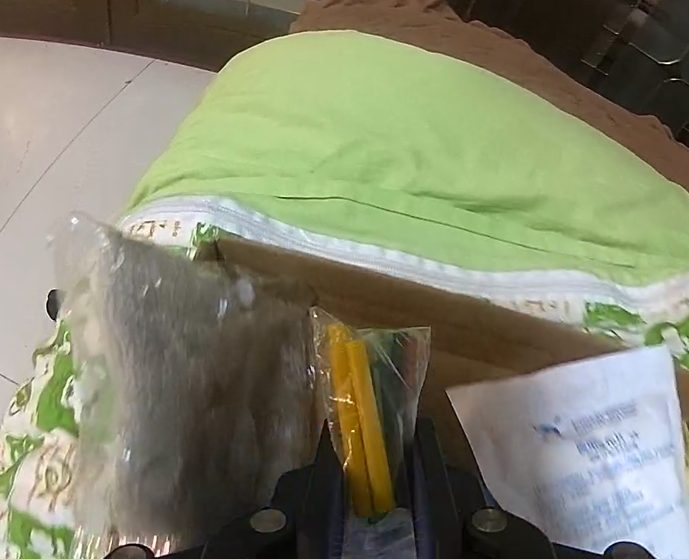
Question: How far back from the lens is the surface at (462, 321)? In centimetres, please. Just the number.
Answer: 16.9

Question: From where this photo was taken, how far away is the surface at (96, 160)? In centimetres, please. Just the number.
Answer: 81.7

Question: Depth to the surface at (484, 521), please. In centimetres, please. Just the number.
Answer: 7.3

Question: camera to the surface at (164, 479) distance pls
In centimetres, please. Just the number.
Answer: 10.0

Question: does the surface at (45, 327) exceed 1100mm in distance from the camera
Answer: no

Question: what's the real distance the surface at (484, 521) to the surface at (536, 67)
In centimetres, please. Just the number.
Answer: 44.5

